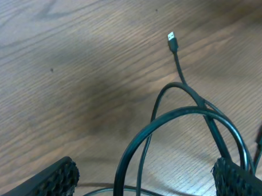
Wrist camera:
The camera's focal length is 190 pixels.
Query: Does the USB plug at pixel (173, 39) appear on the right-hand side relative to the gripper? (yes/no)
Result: Yes
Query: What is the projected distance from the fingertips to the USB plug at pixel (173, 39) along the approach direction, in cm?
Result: Roughly 25.8cm
